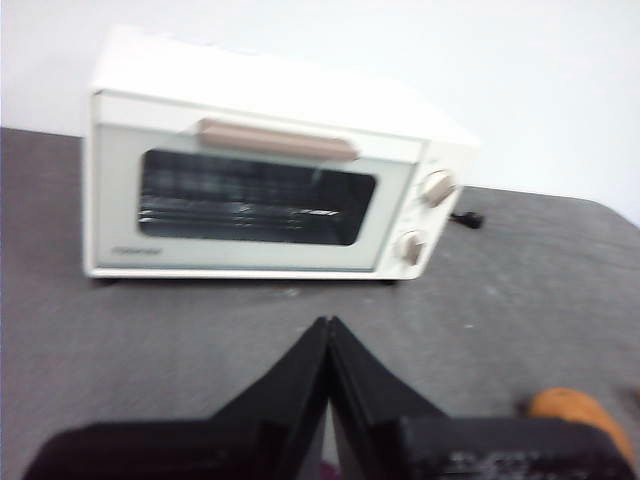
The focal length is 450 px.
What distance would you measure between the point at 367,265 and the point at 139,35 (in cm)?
34.6

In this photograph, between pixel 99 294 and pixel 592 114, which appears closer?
pixel 99 294

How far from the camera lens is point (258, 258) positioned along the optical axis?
0.475 meters

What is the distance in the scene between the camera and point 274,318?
476mm

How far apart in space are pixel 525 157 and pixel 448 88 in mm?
266

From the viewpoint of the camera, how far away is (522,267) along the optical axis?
2.329 feet

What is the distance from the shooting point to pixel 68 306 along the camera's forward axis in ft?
1.383

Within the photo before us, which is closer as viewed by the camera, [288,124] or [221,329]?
[288,124]

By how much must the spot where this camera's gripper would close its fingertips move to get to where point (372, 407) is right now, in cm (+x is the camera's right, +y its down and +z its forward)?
(0.7, 0.0, -4.2)

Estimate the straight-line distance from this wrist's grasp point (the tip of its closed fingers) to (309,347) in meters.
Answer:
0.017

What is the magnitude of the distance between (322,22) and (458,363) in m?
0.534

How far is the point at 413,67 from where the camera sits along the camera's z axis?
2.569 ft

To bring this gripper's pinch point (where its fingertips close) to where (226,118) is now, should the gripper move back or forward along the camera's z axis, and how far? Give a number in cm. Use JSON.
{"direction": "forward", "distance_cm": 24.4}

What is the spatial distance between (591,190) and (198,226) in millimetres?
992

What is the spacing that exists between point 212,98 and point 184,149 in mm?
48

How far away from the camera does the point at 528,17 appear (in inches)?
30.80

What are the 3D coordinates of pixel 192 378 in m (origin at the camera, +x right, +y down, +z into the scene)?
(-0.115, 0.118, 0.390)

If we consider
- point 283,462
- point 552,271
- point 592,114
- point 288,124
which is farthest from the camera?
point 592,114

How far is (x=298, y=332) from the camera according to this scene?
467mm

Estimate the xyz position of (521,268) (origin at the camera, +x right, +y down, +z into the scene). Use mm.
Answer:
(301, 44, 707)

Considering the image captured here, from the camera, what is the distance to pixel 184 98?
353 millimetres

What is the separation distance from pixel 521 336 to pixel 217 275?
0.371 metres

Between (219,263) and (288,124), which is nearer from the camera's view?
(288,124)

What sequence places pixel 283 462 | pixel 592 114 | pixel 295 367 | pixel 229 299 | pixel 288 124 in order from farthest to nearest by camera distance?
pixel 592 114 > pixel 229 299 > pixel 288 124 > pixel 295 367 > pixel 283 462

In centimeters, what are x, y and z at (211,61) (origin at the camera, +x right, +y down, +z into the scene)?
(-11.6, -17.9, 45.6)

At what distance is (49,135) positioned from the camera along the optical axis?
0.685m

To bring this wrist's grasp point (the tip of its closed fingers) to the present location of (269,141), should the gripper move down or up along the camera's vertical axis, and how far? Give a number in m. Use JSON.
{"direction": "up", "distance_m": 0.109}
